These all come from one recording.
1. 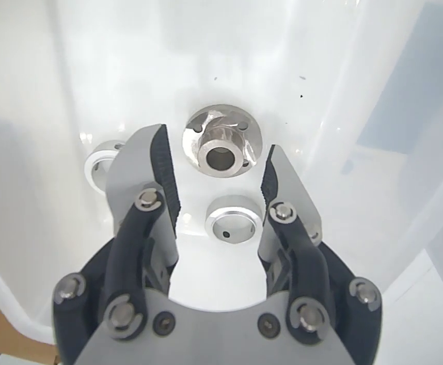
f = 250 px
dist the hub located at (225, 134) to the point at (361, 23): 10.0 centimeters
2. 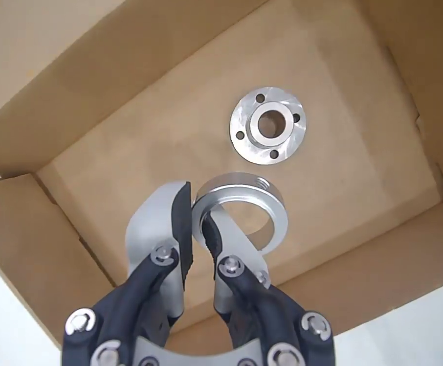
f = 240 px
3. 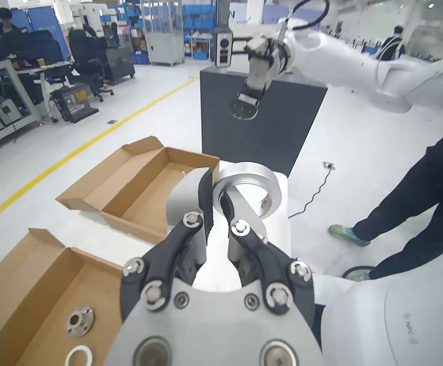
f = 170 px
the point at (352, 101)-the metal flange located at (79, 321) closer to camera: the metal flange located at (79, 321)
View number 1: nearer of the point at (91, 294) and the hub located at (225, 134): the point at (91, 294)
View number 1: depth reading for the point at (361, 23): 12.7 centimeters
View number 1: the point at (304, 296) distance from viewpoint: 6.8 centimeters
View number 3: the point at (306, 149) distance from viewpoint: 206.1 centimeters
